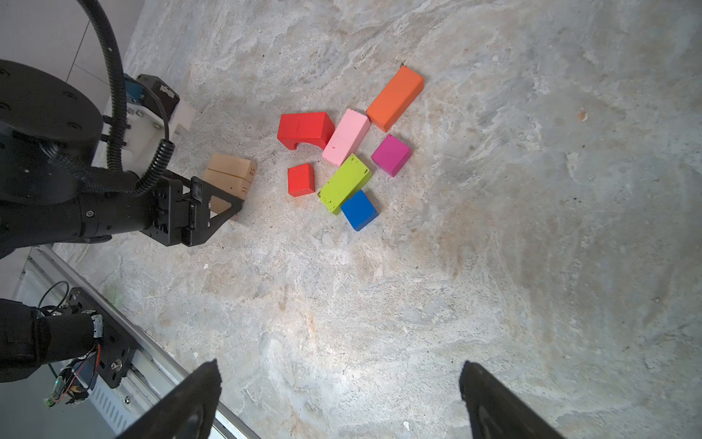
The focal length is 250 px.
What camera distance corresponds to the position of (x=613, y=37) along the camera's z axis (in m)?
0.216

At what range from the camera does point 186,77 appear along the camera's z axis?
0.430 m

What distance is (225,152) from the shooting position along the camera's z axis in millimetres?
369

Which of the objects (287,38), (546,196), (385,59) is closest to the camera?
(546,196)

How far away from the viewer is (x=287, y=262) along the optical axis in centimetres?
30.4

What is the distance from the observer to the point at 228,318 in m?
0.325

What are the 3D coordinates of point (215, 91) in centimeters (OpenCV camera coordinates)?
(-19.9, -22.0, 39.8)

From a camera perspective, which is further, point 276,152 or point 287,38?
point 287,38

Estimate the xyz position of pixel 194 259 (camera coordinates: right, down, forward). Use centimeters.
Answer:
(-21.0, 3.1, 36.1)

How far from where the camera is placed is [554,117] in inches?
8.79

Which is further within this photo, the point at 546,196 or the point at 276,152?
the point at 276,152

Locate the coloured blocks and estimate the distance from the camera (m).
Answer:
(345, 182), 0.275 m

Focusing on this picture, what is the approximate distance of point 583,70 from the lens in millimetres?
221

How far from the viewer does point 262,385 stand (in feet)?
0.960

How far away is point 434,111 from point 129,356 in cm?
52.1

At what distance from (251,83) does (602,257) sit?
0.447 metres

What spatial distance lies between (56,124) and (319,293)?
9.68 inches

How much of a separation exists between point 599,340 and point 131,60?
81.4 cm
